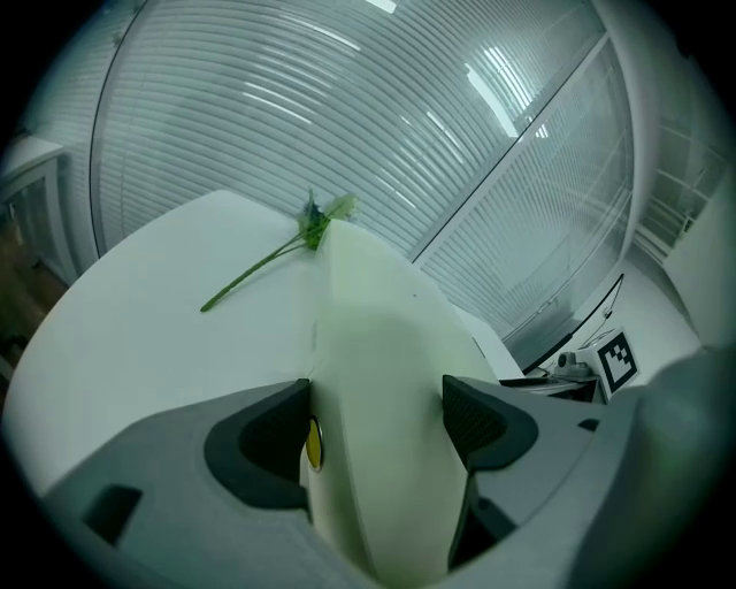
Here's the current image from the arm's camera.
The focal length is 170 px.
Looking through the camera, point (376, 162) is about 33.2 cm away.
Between point (443, 155) and point (236, 262), the more distant from the lens is point (443, 155).
The photo places point (259, 167) at a depth of 28.3 cm.
Looking through the camera, point (245, 190) is about 30.4 cm away.
The camera sees point (378, 155) at a depth of 32.2 cm.
Point (447, 153) has a depth from the camera of 33.2 cm.
